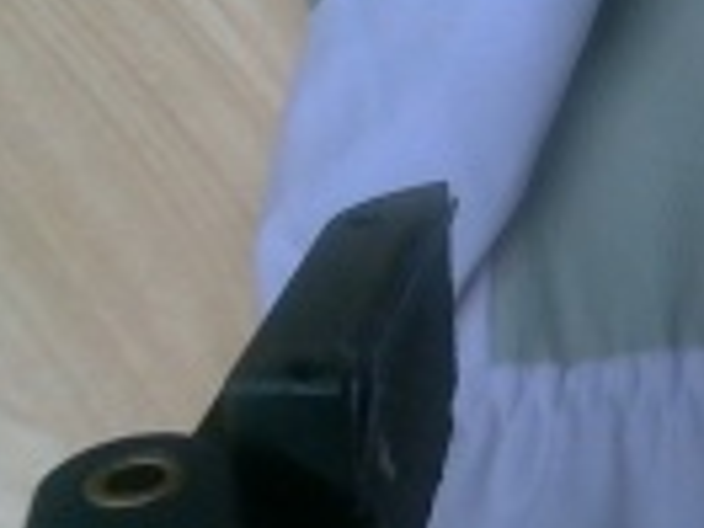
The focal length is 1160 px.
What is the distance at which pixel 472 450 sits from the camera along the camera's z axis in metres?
0.18

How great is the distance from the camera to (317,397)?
7.4cm

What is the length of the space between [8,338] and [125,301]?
23 mm

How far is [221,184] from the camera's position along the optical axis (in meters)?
0.24

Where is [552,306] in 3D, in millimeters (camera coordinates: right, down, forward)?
(33, 7, 185)

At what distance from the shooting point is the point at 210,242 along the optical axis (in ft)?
0.78

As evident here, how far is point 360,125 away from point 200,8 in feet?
0.26

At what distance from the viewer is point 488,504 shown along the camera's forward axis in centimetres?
17.3

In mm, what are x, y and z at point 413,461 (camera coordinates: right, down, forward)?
(5, 14, 86)

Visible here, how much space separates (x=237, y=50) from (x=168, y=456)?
0.19m

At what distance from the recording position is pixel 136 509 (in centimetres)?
7.0

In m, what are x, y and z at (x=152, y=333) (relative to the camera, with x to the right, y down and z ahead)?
(-0.036, 0.013, 0.231)

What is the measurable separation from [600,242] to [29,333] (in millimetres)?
112

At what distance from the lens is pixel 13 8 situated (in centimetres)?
27.2

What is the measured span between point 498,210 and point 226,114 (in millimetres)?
82

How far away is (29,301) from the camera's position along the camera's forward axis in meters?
0.24

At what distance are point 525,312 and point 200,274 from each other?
75 millimetres

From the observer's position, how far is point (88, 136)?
0.25 metres
